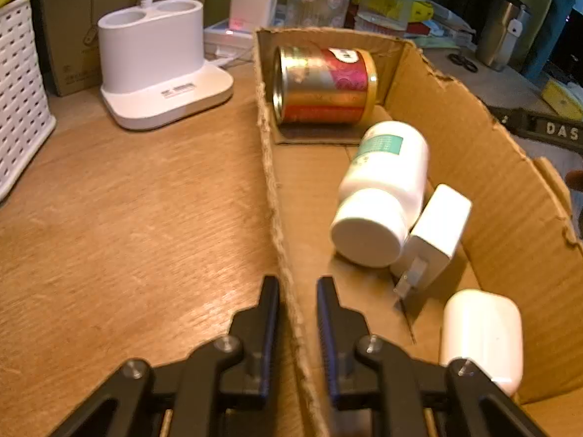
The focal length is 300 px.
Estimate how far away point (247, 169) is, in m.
0.183
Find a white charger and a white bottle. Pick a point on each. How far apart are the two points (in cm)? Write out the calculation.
White charger: pixel (432, 242), depth: about 11.8 cm
White bottle: pixel (383, 187), depth: about 13.3 cm
Difference in the image plane: about 3.0 cm
Depth difference = 13.3 - 11.8 = 1.5 cm
Straight-line distance = sqrt(difference in the image plane^2 + depth difference^2) = sqrt(3.0^2 + 1.5^2) = 3.4 cm
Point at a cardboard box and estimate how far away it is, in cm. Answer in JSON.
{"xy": [523, 251], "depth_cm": 12.0}
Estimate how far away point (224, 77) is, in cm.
23.4
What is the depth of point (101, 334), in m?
0.106
